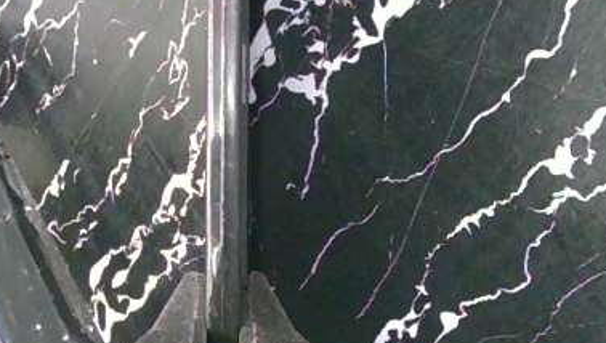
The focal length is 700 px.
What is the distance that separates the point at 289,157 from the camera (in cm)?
30.3

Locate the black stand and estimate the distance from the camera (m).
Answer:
[228, 76], 0.108 m

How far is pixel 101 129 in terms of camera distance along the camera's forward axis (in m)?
0.380

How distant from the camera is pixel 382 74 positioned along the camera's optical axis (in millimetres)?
276

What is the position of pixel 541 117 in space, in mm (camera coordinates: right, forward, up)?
(78, 241, 18)

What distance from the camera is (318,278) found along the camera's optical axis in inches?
11.54

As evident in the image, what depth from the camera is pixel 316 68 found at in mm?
295

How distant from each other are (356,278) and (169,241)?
0.111m

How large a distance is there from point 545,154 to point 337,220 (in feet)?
0.282

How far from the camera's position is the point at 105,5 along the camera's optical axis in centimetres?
37.9

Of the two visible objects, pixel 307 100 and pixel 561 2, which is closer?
pixel 561 2

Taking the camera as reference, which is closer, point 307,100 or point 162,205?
point 307,100

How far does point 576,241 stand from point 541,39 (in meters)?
0.068

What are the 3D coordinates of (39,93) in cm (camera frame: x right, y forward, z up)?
(-16.4, 41.8, 4.8)

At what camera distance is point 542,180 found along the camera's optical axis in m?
0.240

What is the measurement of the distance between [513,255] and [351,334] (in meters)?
0.074

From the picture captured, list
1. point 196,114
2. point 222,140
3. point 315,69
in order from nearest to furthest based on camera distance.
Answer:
1. point 222,140
2. point 315,69
3. point 196,114

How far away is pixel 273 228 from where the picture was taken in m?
0.307
